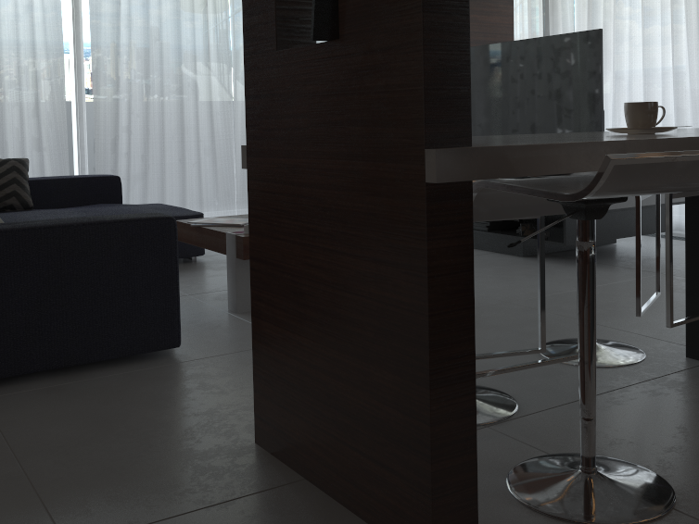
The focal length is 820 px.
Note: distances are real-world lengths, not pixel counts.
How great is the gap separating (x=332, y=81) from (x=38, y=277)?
1445 millimetres

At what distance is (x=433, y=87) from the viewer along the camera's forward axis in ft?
4.65

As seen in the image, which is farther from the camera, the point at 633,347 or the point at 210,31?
the point at 210,31

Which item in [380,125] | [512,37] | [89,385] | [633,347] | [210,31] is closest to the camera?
[380,125]

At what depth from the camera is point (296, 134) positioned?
1807 millimetres

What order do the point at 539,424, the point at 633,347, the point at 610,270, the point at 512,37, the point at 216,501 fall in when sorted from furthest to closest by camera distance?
the point at 512,37 → the point at 610,270 → the point at 633,347 → the point at 539,424 → the point at 216,501

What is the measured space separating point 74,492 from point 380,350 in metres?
0.80

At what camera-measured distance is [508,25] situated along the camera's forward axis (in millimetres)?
5703

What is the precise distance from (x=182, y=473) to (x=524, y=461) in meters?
0.80

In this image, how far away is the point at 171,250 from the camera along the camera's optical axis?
2.88 metres

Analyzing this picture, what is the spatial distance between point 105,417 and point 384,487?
1.02 metres

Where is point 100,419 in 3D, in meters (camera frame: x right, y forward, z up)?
(-0.69, 2.34, -0.44)

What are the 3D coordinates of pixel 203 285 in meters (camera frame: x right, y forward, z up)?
(-0.75, 4.22, -0.12)

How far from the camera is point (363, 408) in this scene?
169 cm

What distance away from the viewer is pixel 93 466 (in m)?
2.03

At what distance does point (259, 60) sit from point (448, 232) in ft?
2.41

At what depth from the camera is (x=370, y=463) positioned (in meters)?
1.69

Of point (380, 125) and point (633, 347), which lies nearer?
point (380, 125)

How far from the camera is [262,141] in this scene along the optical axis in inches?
76.7

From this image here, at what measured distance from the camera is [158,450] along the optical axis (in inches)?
83.5

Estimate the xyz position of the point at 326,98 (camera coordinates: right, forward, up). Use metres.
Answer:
(-0.05, 1.68, 0.34)

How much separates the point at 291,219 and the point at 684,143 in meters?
0.88

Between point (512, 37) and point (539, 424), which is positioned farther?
point (512, 37)
